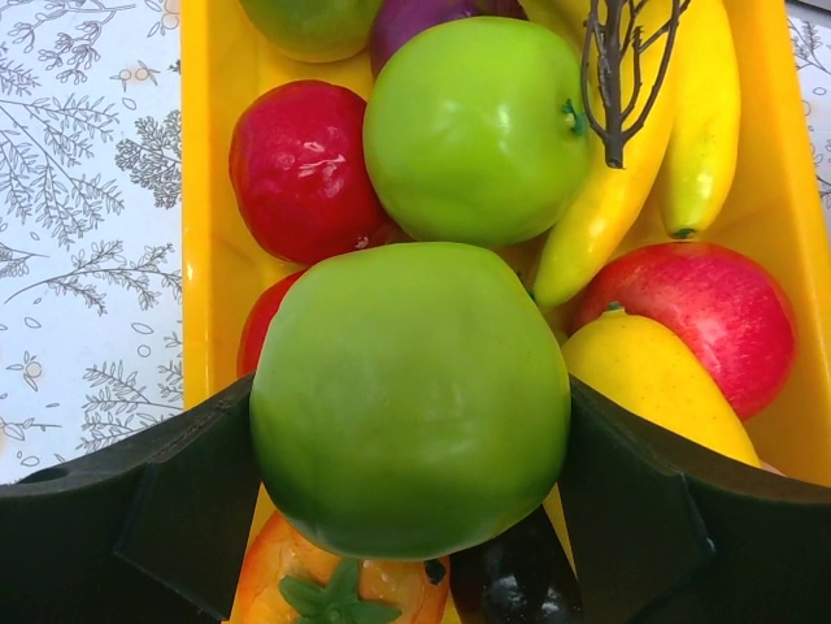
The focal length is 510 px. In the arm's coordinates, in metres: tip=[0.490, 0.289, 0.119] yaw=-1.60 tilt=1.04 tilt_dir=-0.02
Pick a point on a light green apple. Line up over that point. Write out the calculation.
Light green apple: at (409, 390)
Spot straight below the gripper: (411, 383)
Offset right in the picture: about 0.000 m
Offset up in the picture: about -0.004 m
Picture right, in the arm's axes = (cos(yaw), sin(yaw)) = (cos(-1.60), sin(-1.60)) = (-0.029, -1.000)
Picture up, in the arm's axes = (-sin(yaw), cos(yaw)) = (1.000, -0.029)
Move = offset right * picture right + offset up * picture up = 0.000 * (-0.029, -1.000) + (-0.004) * (1.000, -0.029) = (-0.004, 0.000) m
New position = tip + move = (0.490, 0.289) + (-0.004, 0.000) = (0.486, 0.289) m
Distance to move = sqrt((-0.004)^2 + 0.000^2) = 0.004 m
Lined up to begin with (within 0.02 m)? 0.004 < 0.02, so yes
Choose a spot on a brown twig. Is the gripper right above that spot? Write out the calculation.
Brown twig: at (614, 98)
Spot straight below the gripper: (411, 383)
Offset right in the picture: about 0.063 m
Offset up in the picture: about 0.089 m
Picture right, in the arm's axes = (cos(yaw), sin(yaw)) = (cos(-1.60), sin(-1.60)) = (-0.029, -1.000)
Picture up, in the arm's axes = (-sin(yaw), cos(yaw)) = (1.000, -0.029)
Move = offset right * picture right + offset up * picture up = 0.063 * (-0.029, -1.000) + 0.089 * (1.000, -0.029) = (0.087, -0.066) m
New position = tip + move = (0.490, 0.289) + (0.087, -0.066) = (0.577, 0.223) m
Distance to move = sqrt(0.087^2 + (-0.066)^2) = 0.109 m
Lined up (within 0.02 m)? 0.109 >= 0.02, so no
